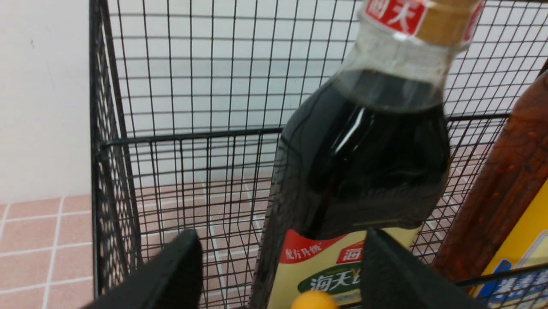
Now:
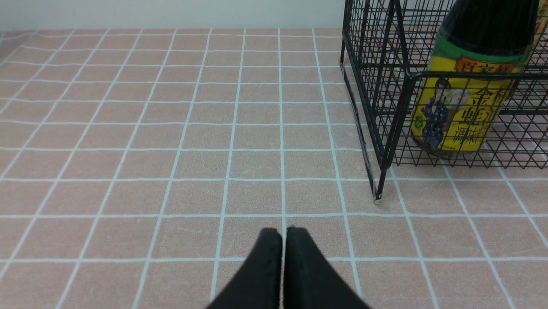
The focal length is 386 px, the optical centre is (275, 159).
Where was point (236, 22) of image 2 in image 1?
out of view
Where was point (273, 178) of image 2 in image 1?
out of view
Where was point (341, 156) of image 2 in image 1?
out of view
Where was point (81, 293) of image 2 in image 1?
out of view
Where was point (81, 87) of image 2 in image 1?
out of view
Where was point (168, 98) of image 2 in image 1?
out of view
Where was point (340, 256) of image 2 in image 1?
out of view
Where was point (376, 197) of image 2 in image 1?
out of view
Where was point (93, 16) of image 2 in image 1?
out of view
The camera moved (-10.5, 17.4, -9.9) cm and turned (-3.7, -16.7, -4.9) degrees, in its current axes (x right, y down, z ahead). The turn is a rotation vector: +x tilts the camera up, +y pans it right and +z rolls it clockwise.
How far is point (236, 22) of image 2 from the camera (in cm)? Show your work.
In image 1: out of view, so can't triangulate
Depth by eye ≈ 57.0 cm
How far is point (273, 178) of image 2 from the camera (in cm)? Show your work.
In image 1: out of view, so can't triangulate
Depth by eye ≈ 34.6 cm
